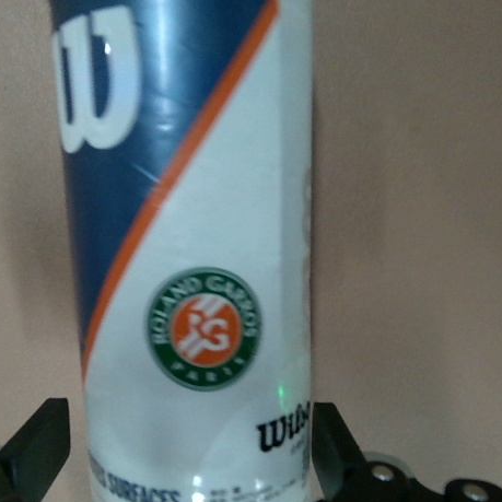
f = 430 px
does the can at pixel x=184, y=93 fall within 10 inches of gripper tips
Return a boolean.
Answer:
True
